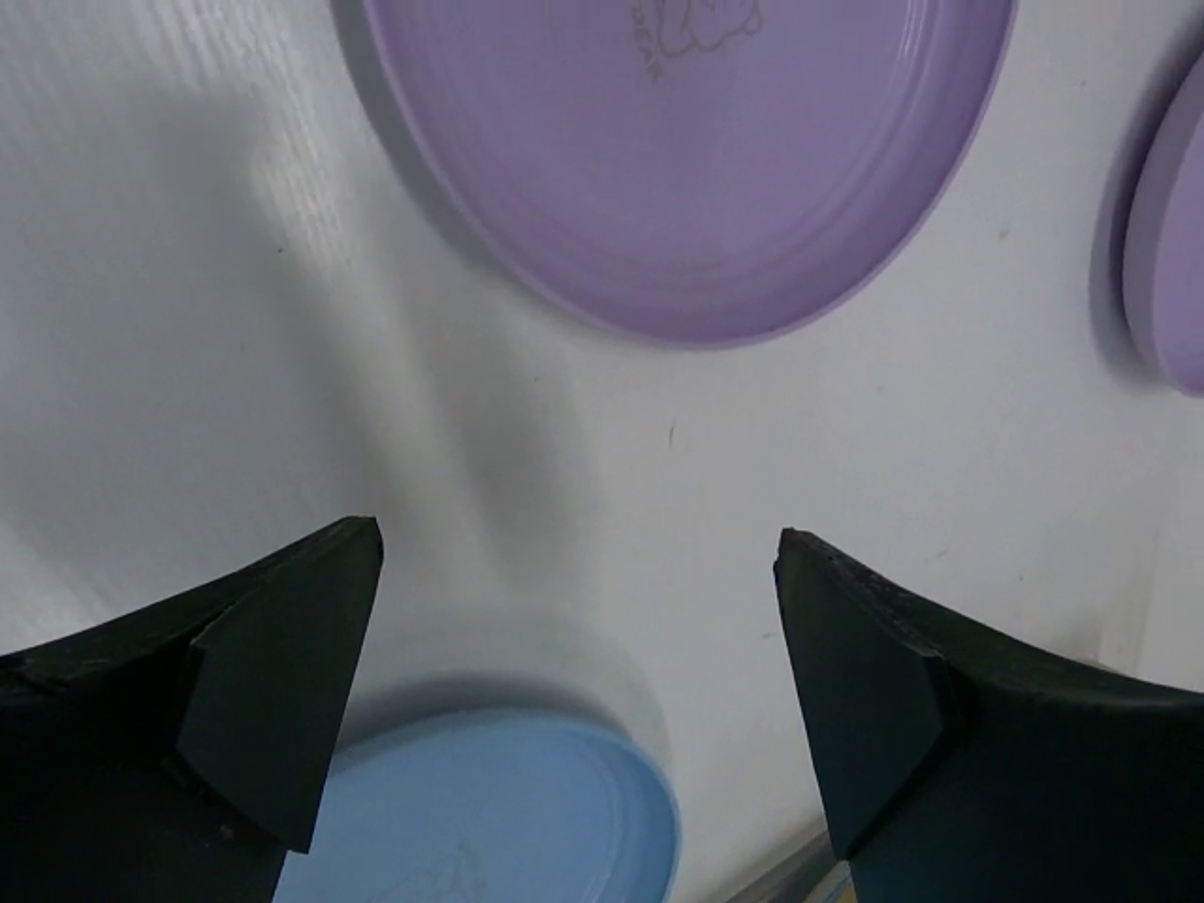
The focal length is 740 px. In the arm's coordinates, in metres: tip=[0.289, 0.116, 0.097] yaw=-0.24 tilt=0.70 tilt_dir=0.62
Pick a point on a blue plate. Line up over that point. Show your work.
Blue plate: at (482, 807)
Where the gripper would land: (447, 423)
Error right in the image ≈ 0.002 m
Error up in the image ≈ -0.150 m
Image right, in the arm's axes = (cos(yaw), sin(yaw)) = (cos(-0.24), sin(-0.24)) = (0.971, -0.238)
Image up, in the arm's axes = (-sin(yaw), cos(yaw)) = (0.238, 0.971)
Move = error right * image right + error up * image up = 0.002 * (0.971, -0.238) + (-0.150) * (0.238, 0.971) = (-0.034, -0.146) m
Target = tip + move = (0.289, 0.116) + (-0.034, -0.146) = (0.255, -0.030) m
Length of the move = sqrt((-0.034)^2 + (-0.146)^2) = 0.150 m
Already lined up (within 0.02 m)? 0.150 >= 0.02, so no
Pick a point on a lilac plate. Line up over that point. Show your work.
Lilac plate: at (697, 170)
Where the gripper would land: (447, 423)
Error right in the image ≈ 0.079 m
Error up in the image ≈ 0.070 m
Image right, in the arm's axes = (cos(yaw), sin(yaw)) = (cos(-0.24), sin(-0.24)) = (0.971, -0.238)
Image up, in the arm's axes = (-sin(yaw), cos(yaw)) = (0.238, 0.971)
Move = error right * image right + error up * image up = 0.079 * (0.971, -0.238) + 0.070 * (0.238, 0.971) = (0.093, 0.049) m
Target = tip + move = (0.289, 0.116) + (0.093, 0.049) = (0.382, 0.165) m
Length of the move = sqrt(0.093^2 + 0.049^2) = 0.105 m
Already lined up (within 0.02 m)? 0.105 >= 0.02, so no
